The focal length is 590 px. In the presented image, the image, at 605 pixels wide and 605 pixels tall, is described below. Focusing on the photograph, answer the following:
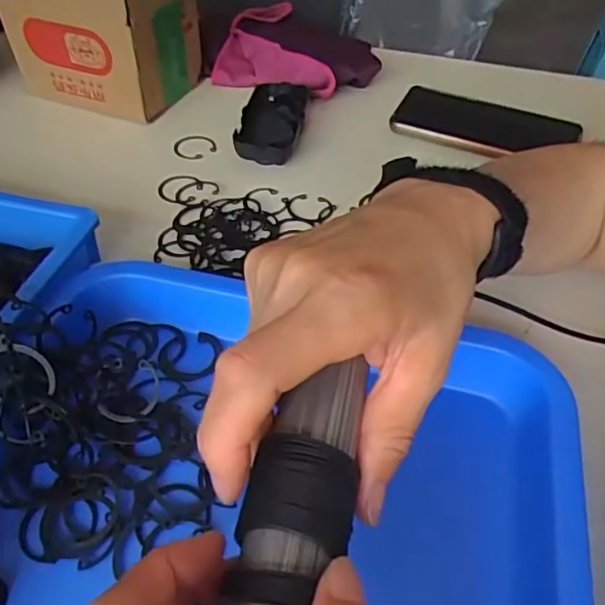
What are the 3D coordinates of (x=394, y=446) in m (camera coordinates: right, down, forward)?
(0.031, 0.049, 0.201)

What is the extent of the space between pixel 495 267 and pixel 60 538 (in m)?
0.239

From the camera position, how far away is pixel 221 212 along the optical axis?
1.513 ft

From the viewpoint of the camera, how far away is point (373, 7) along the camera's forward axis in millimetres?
733

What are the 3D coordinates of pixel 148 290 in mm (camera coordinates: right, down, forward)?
(-96, -7, 370)

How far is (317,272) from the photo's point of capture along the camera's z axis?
0.186 metres

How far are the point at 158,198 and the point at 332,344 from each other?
1.126ft

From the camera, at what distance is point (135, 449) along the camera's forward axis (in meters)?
0.311

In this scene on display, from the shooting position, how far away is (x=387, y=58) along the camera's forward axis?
2.110 ft

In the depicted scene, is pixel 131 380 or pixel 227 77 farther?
pixel 227 77

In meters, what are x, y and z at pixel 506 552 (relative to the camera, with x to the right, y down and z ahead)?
(0.096, 0.117, 0.276)

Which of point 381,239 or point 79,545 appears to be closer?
point 381,239

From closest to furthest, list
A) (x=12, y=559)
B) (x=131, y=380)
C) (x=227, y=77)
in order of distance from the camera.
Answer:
(x=12, y=559) < (x=131, y=380) < (x=227, y=77)

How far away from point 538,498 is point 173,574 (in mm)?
196

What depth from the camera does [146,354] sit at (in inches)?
14.25

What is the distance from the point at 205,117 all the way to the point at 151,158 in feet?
0.250

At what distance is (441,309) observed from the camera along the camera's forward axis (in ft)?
0.668

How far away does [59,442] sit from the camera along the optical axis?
31.2 centimetres

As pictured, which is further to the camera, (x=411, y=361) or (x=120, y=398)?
(x=120, y=398)

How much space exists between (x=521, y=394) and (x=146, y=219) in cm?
30.1

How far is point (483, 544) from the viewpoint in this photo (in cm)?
27.9

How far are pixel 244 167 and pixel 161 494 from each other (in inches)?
11.98

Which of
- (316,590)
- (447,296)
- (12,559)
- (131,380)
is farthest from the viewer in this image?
(131,380)
